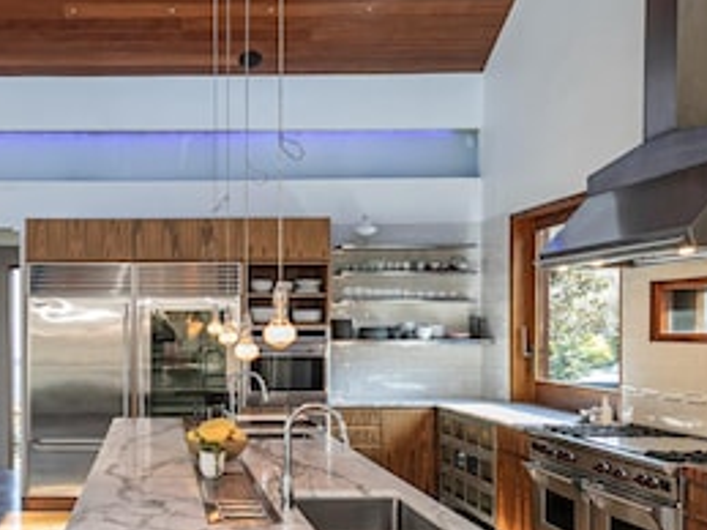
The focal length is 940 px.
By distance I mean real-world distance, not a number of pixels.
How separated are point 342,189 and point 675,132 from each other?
3868 mm

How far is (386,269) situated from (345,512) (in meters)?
4.86

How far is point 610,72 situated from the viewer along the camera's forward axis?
244 inches

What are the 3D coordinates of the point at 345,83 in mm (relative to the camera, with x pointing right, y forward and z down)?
(-116, 8491, -1552)

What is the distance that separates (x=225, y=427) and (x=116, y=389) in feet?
13.6

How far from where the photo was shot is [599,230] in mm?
5226

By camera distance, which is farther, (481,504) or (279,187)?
(279,187)

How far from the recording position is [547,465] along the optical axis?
5.48 m

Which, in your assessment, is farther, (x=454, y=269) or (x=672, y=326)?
(x=454, y=269)

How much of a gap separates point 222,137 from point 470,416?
331 cm

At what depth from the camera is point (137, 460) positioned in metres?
4.15

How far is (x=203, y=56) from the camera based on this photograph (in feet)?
26.2

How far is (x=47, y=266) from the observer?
24.3 ft

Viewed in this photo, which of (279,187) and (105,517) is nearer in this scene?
(105,517)

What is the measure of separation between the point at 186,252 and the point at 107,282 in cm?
69

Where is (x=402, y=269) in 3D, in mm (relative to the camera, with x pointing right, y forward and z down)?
(380, 8281, 49)

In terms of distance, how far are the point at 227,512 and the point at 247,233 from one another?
15.5ft

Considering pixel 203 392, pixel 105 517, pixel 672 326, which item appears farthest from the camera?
pixel 203 392

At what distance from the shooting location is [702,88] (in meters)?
5.04

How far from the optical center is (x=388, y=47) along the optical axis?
322 inches

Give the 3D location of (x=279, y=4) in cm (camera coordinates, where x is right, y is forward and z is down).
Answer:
(-56, 695, -184)

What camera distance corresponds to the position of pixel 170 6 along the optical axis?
728 centimetres

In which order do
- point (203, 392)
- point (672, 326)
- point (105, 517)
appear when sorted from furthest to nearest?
point (203, 392) > point (672, 326) > point (105, 517)
